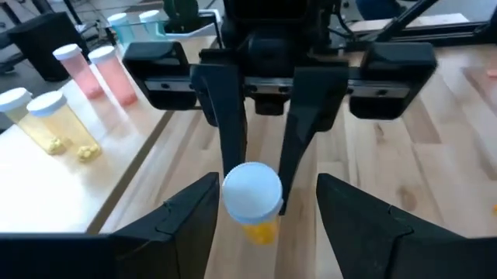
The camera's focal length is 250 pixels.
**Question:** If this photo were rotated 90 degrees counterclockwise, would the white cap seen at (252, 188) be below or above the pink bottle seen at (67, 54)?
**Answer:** Above

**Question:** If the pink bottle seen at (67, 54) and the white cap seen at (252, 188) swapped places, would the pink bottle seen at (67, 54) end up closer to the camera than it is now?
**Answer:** Yes

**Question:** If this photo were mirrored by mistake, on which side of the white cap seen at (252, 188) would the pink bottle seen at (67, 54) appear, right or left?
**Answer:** Right

